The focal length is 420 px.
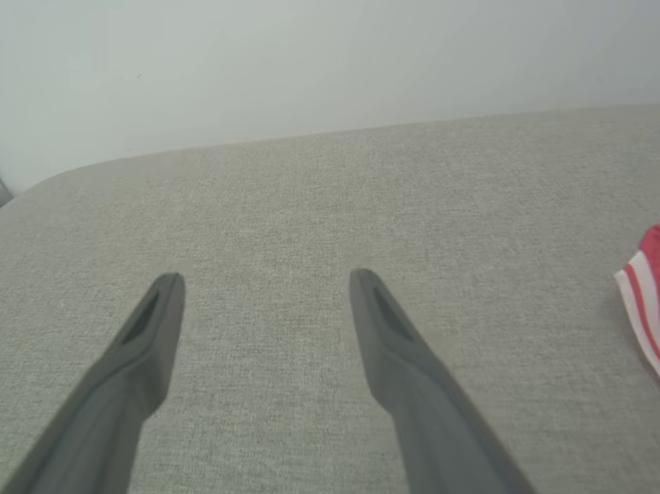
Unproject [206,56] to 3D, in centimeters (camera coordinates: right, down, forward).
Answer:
(-17.2, -26.8, 56.7)

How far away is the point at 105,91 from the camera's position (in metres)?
0.606

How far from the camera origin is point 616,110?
1.266 feet

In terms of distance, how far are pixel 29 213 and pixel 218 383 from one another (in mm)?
309

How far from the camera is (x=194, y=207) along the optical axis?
1.054ft

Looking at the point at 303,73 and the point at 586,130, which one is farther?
the point at 303,73

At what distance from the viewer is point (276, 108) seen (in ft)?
2.001

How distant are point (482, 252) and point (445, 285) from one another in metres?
0.034

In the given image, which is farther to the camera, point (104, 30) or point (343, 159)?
point (104, 30)

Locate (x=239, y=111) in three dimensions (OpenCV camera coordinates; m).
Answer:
(-0.136, -0.205, 0.617)

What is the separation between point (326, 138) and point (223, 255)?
7.63 inches

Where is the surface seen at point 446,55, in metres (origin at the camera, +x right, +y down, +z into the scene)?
(0.149, -0.249, 0.552)

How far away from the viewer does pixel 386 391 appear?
0.082 m

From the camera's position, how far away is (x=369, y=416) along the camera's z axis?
0.173 meters

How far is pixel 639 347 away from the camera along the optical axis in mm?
186

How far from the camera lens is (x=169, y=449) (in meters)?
0.167

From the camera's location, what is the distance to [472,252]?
0.241m

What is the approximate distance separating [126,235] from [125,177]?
0.130 metres

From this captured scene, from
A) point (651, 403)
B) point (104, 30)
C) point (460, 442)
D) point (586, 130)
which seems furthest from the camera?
point (104, 30)

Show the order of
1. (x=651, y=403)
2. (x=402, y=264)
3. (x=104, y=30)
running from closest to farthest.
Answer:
(x=651, y=403)
(x=402, y=264)
(x=104, y=30)

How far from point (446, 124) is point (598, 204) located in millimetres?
165

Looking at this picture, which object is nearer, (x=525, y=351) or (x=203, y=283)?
(x=525, y=351)

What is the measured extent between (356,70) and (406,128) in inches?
8.61
